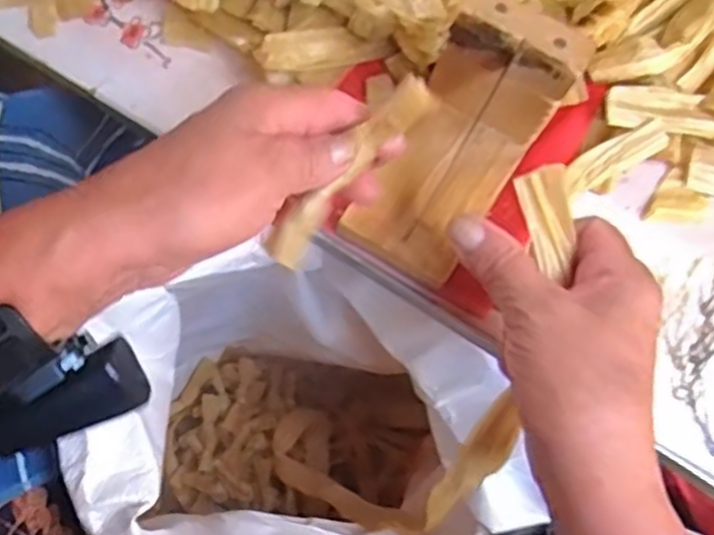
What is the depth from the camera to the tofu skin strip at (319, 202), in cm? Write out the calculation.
Opposite edges: (424, 82), (273, 258)
Real size across the line of sight: about 10.0 cm
Apparent size = sqrt((424 - 273)^2 + (258 - 82)^2) = 232 px
Focal length: about 710 px
Depth = focal length * real size / apparent size = 710 * 10.0 / 232 = 30.6 cm
